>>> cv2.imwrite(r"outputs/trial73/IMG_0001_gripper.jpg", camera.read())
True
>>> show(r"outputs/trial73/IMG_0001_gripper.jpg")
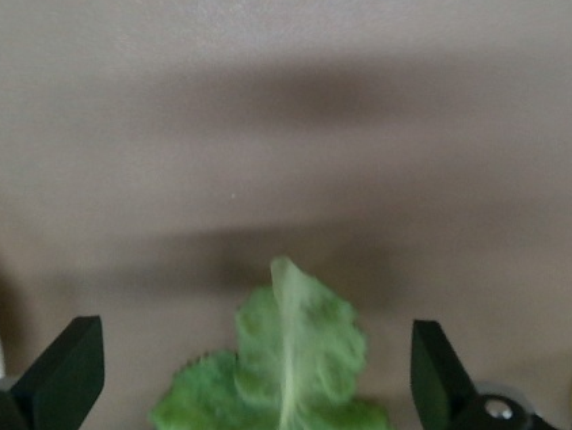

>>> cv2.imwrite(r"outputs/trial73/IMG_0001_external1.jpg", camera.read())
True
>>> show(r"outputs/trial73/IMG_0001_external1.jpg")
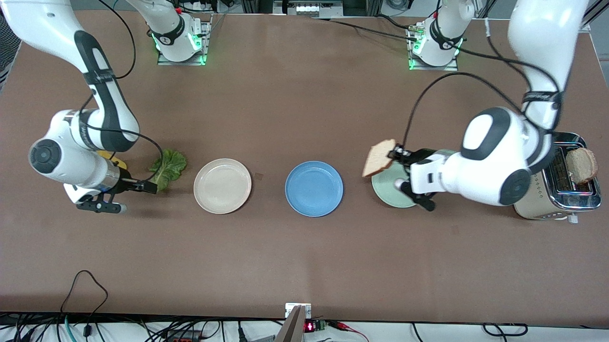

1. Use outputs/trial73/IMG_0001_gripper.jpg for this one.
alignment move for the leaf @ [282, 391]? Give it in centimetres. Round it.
0 centimetres to the right; 6 centimetres down
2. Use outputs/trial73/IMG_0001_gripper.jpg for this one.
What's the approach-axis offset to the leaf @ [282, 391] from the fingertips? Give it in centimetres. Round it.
7 centimetres
